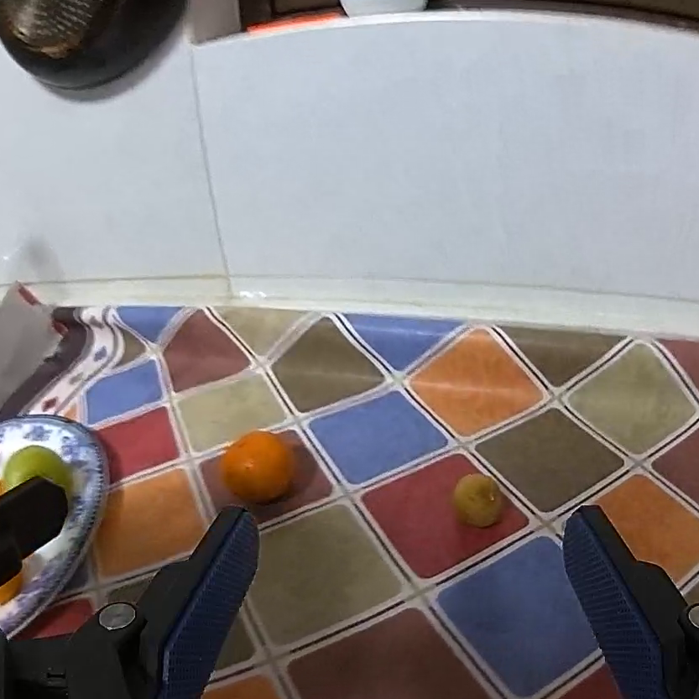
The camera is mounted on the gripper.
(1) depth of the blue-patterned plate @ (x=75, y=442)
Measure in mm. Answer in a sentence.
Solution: Looking through the camera, the blue-patterned plate @ (x=75, y=442) is about 306 millimeters away.
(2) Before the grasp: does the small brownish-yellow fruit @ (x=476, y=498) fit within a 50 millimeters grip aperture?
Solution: Yes
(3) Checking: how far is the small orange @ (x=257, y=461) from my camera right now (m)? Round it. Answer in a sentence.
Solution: The depth of the small orange @ (x=257, y=461) is 0.27 meters.
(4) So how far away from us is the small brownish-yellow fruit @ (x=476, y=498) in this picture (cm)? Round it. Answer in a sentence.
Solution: The small brownish-yellow fruit @ (x=476, y=498) has a depth from the camera of 25 centimeters.
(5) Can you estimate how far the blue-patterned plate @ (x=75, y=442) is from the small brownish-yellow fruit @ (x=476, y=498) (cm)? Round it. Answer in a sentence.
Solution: distance from the small brownish-yellow fruit @ (x=476, y=498) to the blue-patterned plate @ (x=75, y=442) is roughly 27 centimeters
